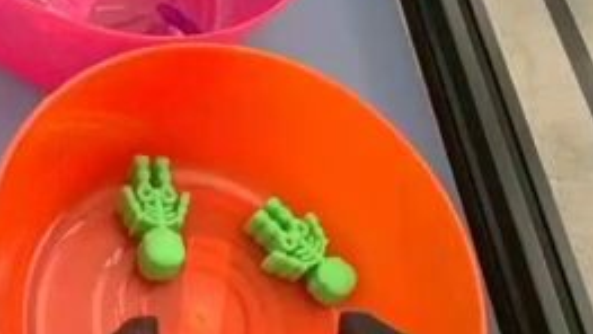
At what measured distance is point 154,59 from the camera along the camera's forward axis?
0.584 ft

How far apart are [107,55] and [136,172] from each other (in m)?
0.032

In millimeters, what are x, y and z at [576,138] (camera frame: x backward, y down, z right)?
(-1631, -52, 562)

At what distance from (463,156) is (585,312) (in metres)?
0.063

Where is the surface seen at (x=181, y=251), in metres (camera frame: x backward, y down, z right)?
(-0.187, 0.022, -0.030)

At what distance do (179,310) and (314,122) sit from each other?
62 mm

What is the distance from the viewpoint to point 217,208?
0.212m

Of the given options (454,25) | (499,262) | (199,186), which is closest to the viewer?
(199,186)

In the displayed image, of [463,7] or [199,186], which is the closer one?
[199,186]

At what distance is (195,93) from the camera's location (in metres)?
0.192

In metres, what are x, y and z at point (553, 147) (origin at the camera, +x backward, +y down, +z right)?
(-1.590, -0.033, 0.506)

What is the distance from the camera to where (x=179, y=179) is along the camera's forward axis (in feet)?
0.678

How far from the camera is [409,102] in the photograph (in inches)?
10.76

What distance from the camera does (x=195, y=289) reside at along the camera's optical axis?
196 millimetres

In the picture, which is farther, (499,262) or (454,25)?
(454,25)

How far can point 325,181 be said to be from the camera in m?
0.210

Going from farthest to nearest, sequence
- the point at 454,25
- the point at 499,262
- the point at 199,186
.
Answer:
the point at 454,25, the point at 499,262, the point at 199,186

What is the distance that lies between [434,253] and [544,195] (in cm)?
7.9

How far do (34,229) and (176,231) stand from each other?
0.038 meters

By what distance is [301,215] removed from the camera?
0.709 ft

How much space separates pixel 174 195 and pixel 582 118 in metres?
1.609

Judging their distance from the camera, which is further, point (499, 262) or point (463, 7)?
point (463, 7)

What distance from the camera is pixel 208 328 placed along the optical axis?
0.632ft
